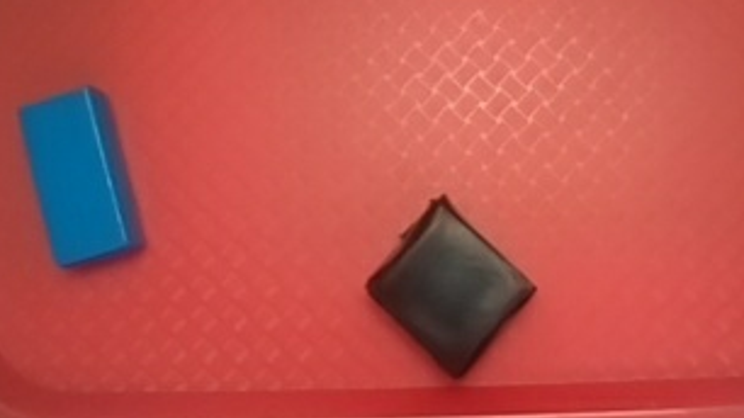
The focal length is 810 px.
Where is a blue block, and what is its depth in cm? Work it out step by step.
Position in the image: (79, 176)
Opposite edges: (59, 96), (100, 261)
Apparent span = √((100 − 59)² + (261 − 96)²) = 170 px
Physical span ≈ 6.2 cm
Distance from the camera = focal length × physical span / apparent span = 810 × 6.2 / 170 = 29.5 cm
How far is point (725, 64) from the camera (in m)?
0.297
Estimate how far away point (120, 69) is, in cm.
29.5
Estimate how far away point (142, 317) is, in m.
0.289
